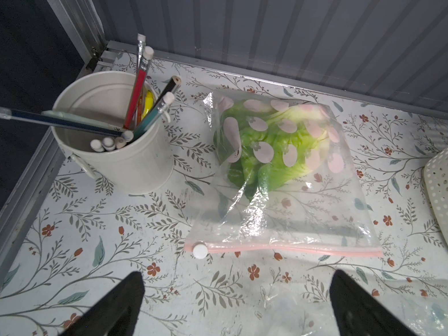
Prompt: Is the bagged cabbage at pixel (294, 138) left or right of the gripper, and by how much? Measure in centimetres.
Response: right by 7 centimeters

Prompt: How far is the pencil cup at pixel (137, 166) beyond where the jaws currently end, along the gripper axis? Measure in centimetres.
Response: around 13 centimeters

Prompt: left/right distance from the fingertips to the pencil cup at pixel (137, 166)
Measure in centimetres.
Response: left by 11 centimeters

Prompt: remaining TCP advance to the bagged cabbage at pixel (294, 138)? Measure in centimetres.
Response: around 16 centimeters

